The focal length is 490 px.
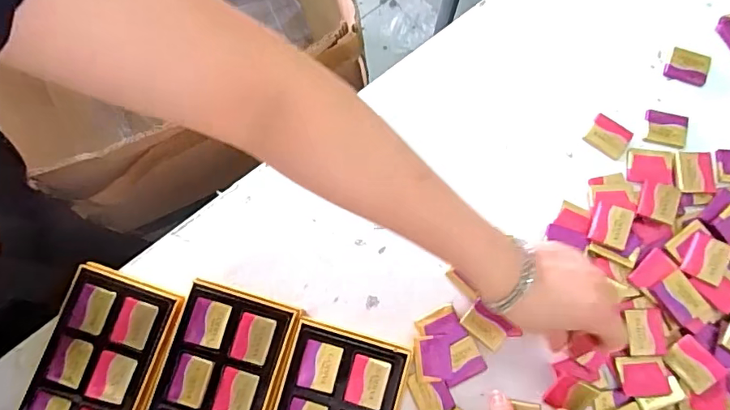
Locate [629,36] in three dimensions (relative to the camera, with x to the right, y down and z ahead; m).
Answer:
(0.273, -0.174, 0.504)

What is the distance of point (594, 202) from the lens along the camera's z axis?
46.1 cm

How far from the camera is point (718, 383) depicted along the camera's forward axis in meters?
0.406

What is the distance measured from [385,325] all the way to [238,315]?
0.134m

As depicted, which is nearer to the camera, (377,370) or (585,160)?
(377,370)

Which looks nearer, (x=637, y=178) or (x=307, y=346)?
(x=307, y=346)

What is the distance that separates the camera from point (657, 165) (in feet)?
1.548

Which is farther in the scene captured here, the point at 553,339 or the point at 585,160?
the point at 585,160

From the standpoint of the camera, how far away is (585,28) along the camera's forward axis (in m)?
0.507

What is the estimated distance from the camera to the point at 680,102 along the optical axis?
486 mm

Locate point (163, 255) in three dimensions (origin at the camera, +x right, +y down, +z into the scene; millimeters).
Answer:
(-199, 50, 480)

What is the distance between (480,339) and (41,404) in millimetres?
393

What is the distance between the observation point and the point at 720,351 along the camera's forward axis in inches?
16.58

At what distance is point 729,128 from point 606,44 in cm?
14.4

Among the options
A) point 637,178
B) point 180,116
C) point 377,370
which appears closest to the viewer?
point 180,116

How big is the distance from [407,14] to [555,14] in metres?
0.917

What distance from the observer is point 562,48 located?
50.5 cm

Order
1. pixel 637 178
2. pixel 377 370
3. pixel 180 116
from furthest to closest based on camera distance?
pixel 637 178 > pixel 377 370 > pixel 180 116

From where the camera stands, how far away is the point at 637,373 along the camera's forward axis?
16.62 inches

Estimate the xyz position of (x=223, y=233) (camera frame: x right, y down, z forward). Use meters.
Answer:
(-0.141, 0.029, 0.486)

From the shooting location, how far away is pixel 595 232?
449 mm

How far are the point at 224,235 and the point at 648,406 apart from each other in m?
0.416

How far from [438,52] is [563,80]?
131 mm
